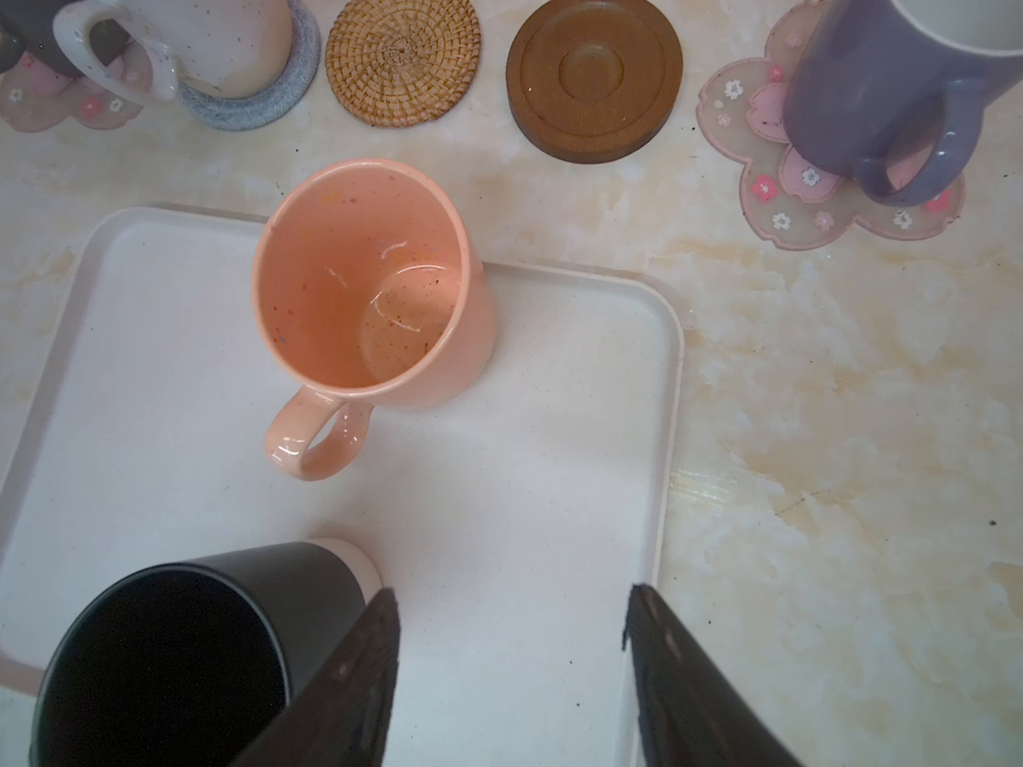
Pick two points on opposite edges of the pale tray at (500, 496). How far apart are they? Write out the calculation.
Physical span ≈ 39.3 cm
Edge pixels: (18, 448), (658, 545)
Span in pixels = √((658 - 18)² + (545 - 448)²) = 647 px
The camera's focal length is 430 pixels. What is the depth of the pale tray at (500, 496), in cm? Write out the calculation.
Depth = focal length · physical span / span in pixels = 430 · 39.3 / 647 = 26.1 cm
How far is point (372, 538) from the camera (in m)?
0.24
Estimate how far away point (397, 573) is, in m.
0.24
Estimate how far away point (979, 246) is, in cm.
23.8
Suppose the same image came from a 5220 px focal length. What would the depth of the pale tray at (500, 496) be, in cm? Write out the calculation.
Depth = focal length · physical span / span in pixels = 5220 · 39.3 / 647 = 317.1 cm
